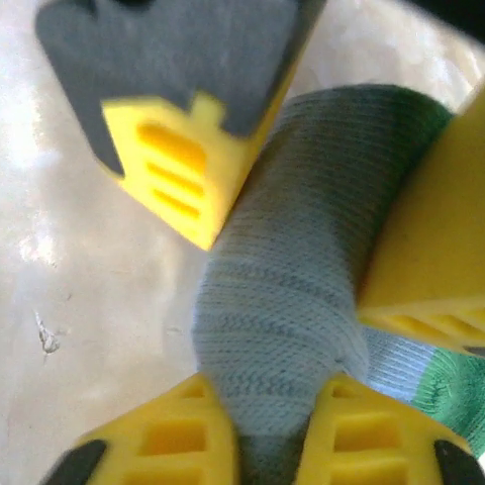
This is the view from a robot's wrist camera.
I want to know the distance between the gripper fingertips and the sock at (277, 328). Give it in mm. A rough figure will do. Answer: 28 mm
